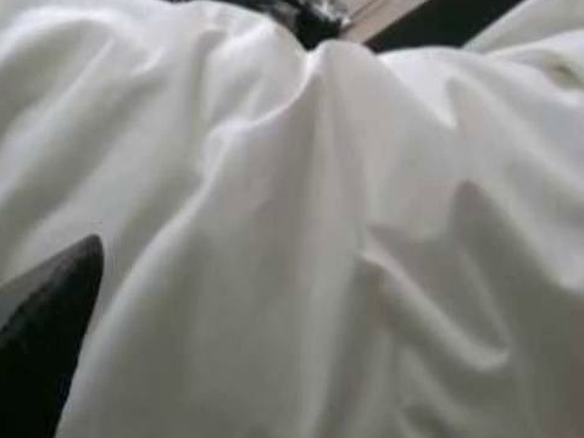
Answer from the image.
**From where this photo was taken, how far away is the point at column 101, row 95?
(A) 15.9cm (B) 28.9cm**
(B) 28.9cm

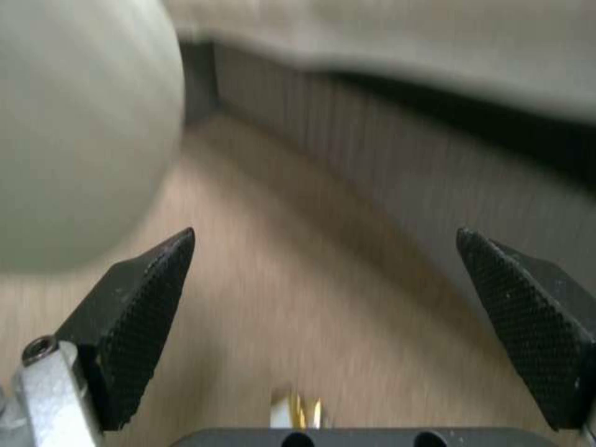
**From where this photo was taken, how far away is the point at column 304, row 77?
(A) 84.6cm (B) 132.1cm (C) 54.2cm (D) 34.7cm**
(C) 54.2cm

